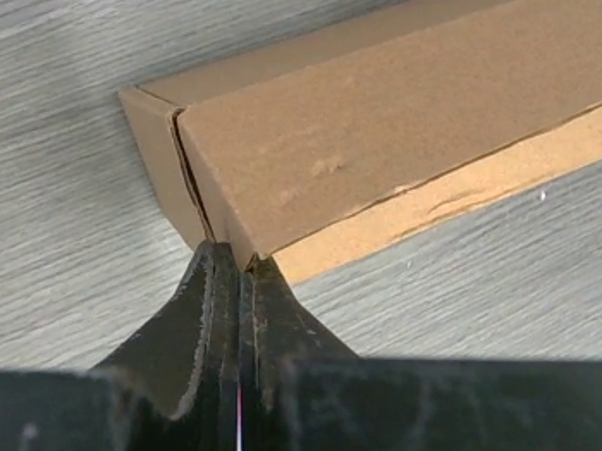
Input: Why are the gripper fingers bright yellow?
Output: They aren't; they're black
Input: At what distance from the camera does the box at column 458, row 98 appear?
Output: approx. 15.1 cm
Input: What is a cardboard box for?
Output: Packaging and storing items
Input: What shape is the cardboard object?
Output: It is a long rectangular box shape.
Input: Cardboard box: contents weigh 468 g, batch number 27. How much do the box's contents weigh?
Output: 468 g
